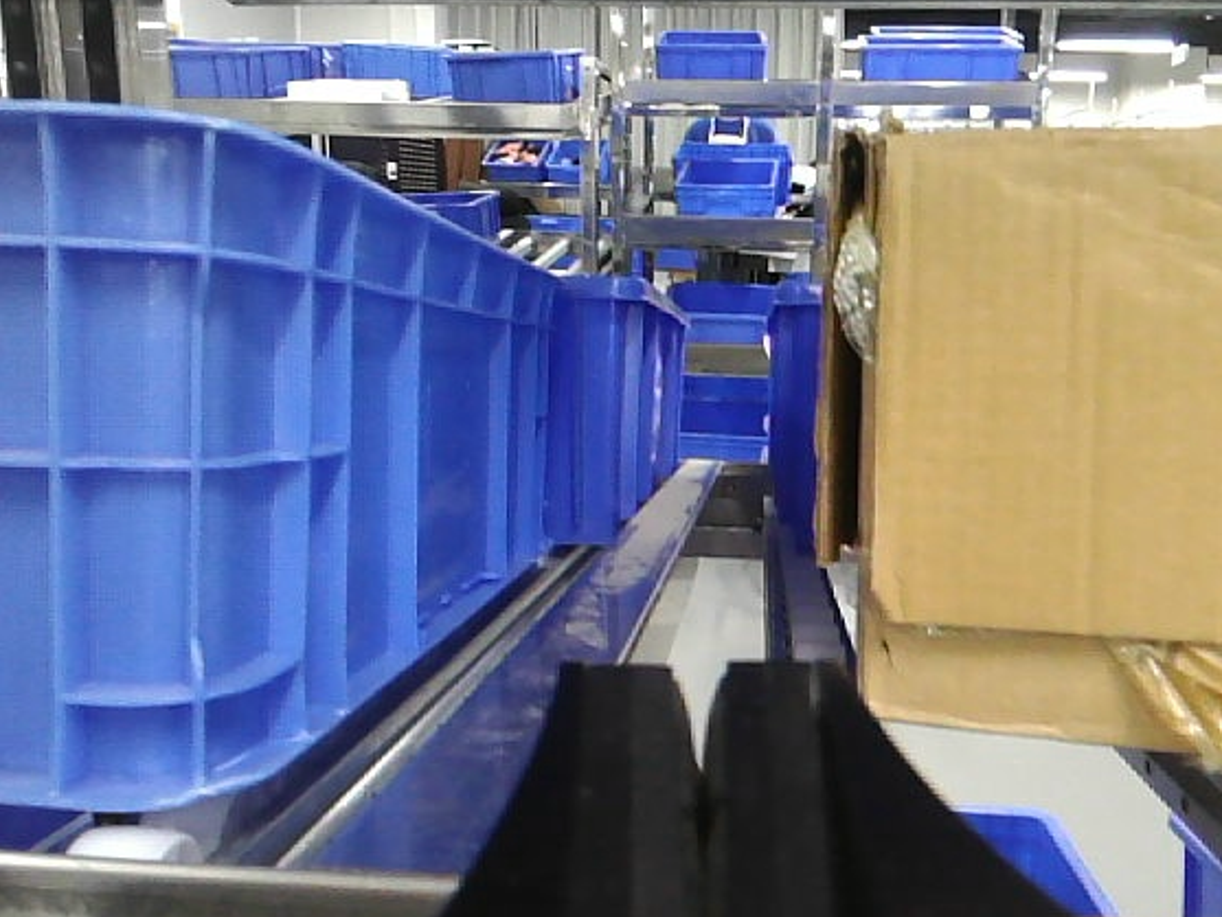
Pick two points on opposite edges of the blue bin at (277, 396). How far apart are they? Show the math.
Real size: about 15.6 cm
Edges: (277, 137), (277, 768)
Apparent size = 768 - 137 = 631 px
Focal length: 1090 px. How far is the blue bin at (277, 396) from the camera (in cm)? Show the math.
Distance from the camera = focal length * real size / apparent size = 1090 * 15.6 / 631 = 26.9 cm
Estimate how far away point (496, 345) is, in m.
0.509
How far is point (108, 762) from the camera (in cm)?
25.6
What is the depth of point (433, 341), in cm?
40.7
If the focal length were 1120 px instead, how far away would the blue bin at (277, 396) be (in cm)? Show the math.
Distance from the camera = focal length * real size / apparent size = 1120 * 15.6 / 631 = 27.7 cm
